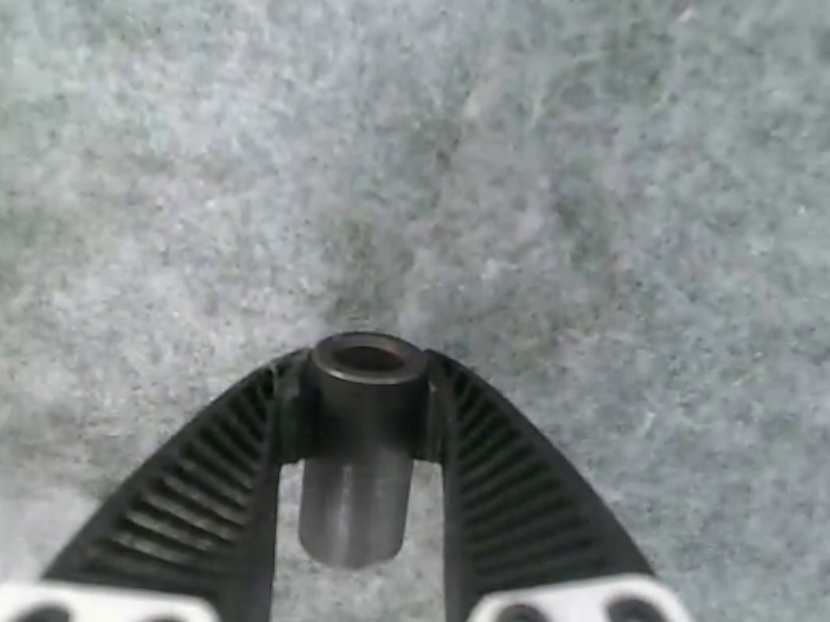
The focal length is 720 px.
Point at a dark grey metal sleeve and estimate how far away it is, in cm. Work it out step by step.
Pixel: (366, 377)
Edges: (361, 567), (366, 334)
Size in the image = sqrt((366 - 361)^2 + (567 - 334)^2) = 233 px
Real size: about 3.9 cm
Depth = focal length * real size / size in the image = 720 * 3.9 / 233 = 12.1 cm
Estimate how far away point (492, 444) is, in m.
0.102
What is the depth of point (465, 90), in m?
0.126
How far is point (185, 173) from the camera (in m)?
0.129
